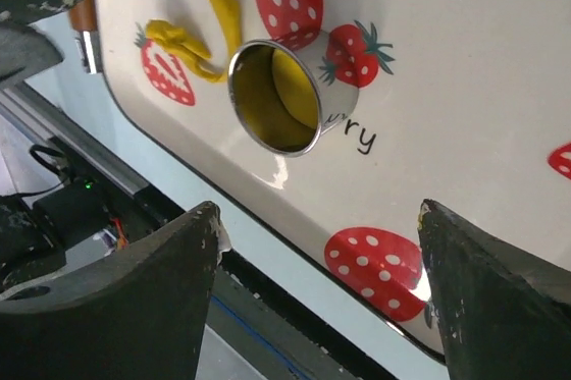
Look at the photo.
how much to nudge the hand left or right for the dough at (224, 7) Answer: Looks like 53mm to the left.
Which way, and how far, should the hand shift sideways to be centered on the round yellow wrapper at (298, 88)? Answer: 12mm to the left or so.
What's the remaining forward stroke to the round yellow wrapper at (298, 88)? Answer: 100mm or so.
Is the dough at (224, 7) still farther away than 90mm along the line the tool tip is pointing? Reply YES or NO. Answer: YES
